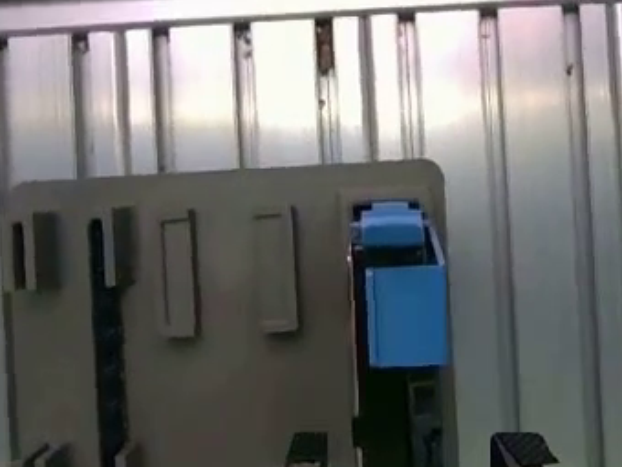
Tell me how far it is between pixel x=238, y=303 and pixel x=494, y=70. Measure in meters. No need to be exact. approx 0.17 meters
What distance separates pixel x=494, y=70 from the camera? Measure in meters. No need to be exact. Roughly 0.34 meters.
Estimate how far from the lens pixel x=108, y=108 is. Measure in meters. No need to be exact. 0.36 meters from the camera.
From the camera, how far is pixel x=238, y=303? Measure in meters. No need to be exact. About 0.35 meters from the camera.
Any idea how far pixel x=94, y=231 is from pixel x=176, y=193? Measure in meters. No need to be exact. 0.04 meters
How far does pixel x=176, y=193 lie from the point of view of this shot? Measure in meters. No need to be exact. Depth: 0.35 meters.
what is distance of pixel x=94, y=231 to the camera
Measure in meters. No need to be exact. I'd say 0.33 meters.
Checking: how far is pixel x=196, y=321 from my camera right now? Measure in meters. No need to be exact. The camera is 0.34 meters from pixel x=196, y=321.
